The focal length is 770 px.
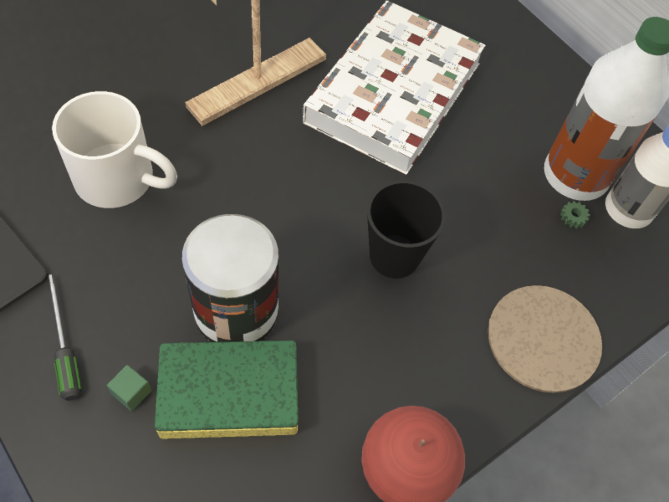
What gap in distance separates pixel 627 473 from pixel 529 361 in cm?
76.3

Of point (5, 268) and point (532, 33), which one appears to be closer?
point (5, 268)

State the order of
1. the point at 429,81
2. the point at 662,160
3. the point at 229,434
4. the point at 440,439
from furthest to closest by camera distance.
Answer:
the point at 429,81 > the point at 662,160 > the point at 229,434 > the point at 440,439

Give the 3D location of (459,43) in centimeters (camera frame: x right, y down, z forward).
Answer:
(13.5, -22.4, 82.8)

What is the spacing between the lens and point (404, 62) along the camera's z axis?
80.9 centimetres

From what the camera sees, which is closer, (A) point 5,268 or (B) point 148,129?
(A) point 5,268

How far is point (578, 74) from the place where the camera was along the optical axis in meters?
0.857

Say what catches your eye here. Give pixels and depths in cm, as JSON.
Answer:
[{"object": "coaster", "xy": [544, 339], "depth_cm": 68.9}, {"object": "can", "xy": [232, 278], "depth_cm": 58.0}, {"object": "sponge", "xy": [227, 389], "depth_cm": 62.3}, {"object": "book", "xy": [393, 86], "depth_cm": 79.1}]

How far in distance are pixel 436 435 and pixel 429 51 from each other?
1.409ft

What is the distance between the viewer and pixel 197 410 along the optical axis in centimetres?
61.3

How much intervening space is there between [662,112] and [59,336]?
28.33 inches

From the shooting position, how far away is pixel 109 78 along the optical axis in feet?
2.659

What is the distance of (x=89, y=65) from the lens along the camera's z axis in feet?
2.681

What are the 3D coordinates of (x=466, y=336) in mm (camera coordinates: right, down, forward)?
(118, 77, 690)

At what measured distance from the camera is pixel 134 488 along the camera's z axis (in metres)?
0.606

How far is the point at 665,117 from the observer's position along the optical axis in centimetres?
91.9

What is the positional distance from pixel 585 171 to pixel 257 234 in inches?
13.15

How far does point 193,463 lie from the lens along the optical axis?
2.030 ft
